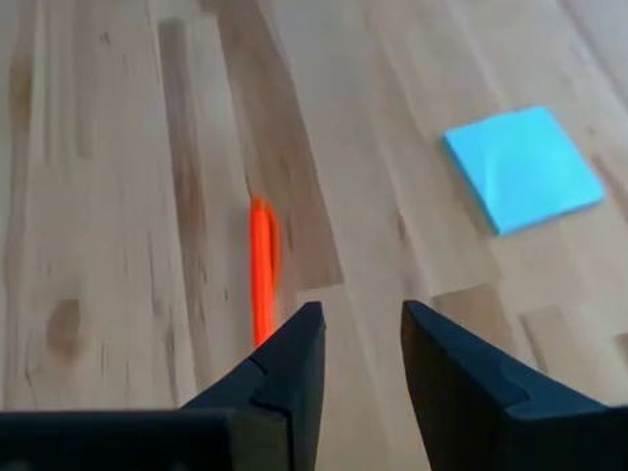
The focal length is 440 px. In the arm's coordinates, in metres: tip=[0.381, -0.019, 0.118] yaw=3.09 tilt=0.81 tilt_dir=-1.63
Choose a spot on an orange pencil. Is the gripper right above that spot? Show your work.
Orange pencil: at (262, 217)
Where the gripper would land: (348, 389)
Error right in the image ≈ -0.048 m
Error up in the image ≈ 0.092 m
Image right, in the arm's axes = (cos(yaw), sin(yaw)) = (cos(3.09), sin(3.09)) = (-0.999, 0.052)
Image up, in the arm's axes = (-sin(yaw), cos(yaw)) = (-0.052, -0.999)
Move = error right × image right + error up × image up = -0.048 × (-0.999, 0.052) + 0.092 × (-0.052, -0.999) = (0.043, -0.094) m
Goal = tip + move = (0.381, -0.019) + (0.043, -0.094) = (0.424, -0.113) m
Distance to move = √(0.043² + (-0.094)²) = 0.103 m
Lined up (within 0.02 m)? 0.103 ≥ 0.02, so no
